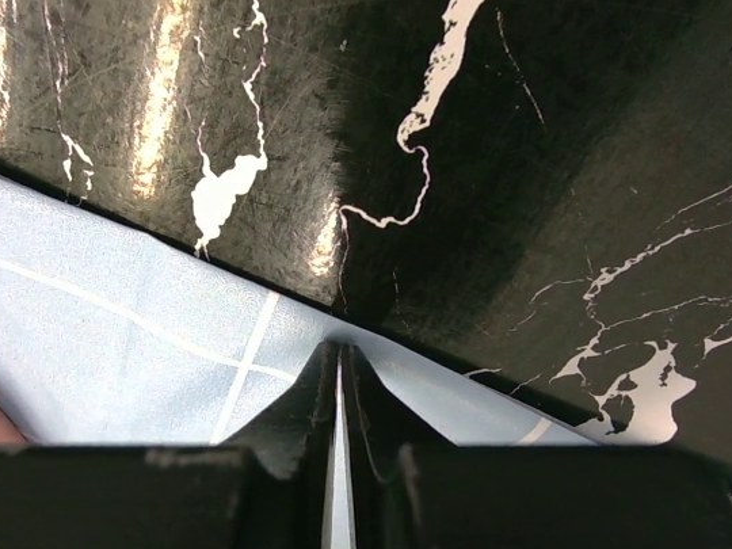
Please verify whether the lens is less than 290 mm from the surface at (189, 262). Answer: yes
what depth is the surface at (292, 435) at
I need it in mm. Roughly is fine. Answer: 83
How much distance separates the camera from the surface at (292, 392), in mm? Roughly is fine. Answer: 105
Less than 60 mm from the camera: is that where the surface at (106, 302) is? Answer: no
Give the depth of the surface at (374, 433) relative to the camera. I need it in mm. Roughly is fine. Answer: 85
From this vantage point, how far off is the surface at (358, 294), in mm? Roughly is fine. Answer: 140
